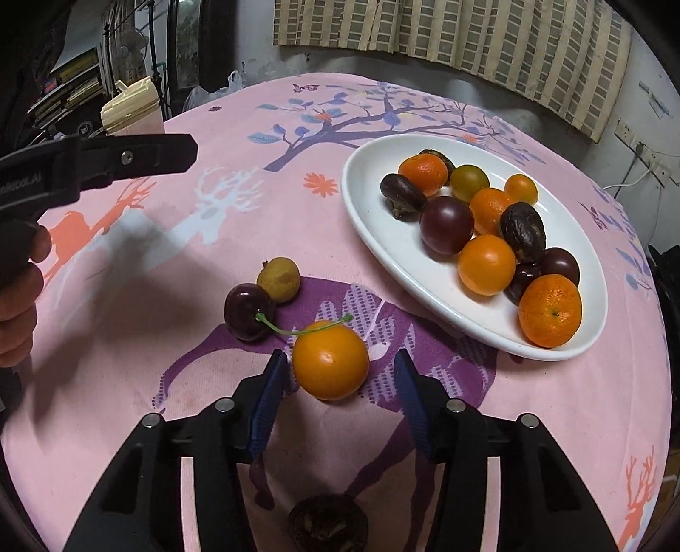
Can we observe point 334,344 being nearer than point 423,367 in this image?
Yes

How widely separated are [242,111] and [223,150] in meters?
0.157

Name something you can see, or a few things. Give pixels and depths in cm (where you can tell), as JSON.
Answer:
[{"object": "orange round fruit", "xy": [330, 361], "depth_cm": 10.6}, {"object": "dark fruit", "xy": [327, 525]}, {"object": "white oval plate", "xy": [383, 251], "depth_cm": 13.2}, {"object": "dark cherry", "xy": [247, 312], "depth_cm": 12.2}, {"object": "yellow-brown fruit", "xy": [279, 279], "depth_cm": 14.0}]

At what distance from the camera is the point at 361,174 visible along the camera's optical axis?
0.646 ft

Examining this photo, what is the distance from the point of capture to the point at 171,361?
0.124 meters

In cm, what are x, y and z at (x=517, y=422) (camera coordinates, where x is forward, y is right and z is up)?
(6.4, 5.8, -4.4)

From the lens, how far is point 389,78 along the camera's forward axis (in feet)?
2.654

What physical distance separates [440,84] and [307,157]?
3.006ft

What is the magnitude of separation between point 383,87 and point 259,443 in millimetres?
660

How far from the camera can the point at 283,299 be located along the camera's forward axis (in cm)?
14.6

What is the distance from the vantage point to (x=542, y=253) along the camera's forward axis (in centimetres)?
13.9

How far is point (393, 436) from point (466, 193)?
7.68 inches

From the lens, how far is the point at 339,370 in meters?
0.105

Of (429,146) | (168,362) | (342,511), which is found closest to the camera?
(342,511)

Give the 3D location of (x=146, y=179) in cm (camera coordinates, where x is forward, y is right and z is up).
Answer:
(22.7, -23.3, 13.2)

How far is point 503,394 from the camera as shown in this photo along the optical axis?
12.5cm

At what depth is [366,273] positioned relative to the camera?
0.163 meters

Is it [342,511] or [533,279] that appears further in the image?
[533,279]
